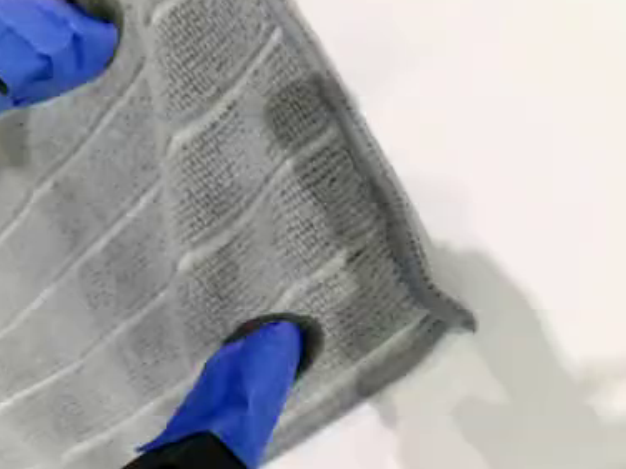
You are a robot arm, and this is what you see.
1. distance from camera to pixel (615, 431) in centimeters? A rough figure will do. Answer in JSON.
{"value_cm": 15}
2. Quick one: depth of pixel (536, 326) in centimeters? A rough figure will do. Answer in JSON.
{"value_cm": 16}
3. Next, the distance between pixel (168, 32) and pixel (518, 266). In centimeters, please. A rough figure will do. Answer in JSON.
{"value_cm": 9}
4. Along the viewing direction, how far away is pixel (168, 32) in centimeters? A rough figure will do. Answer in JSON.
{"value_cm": 17}
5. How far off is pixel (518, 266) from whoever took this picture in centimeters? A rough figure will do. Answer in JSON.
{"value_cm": 16}
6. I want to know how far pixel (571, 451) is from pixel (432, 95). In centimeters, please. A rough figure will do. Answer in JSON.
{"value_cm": 8}
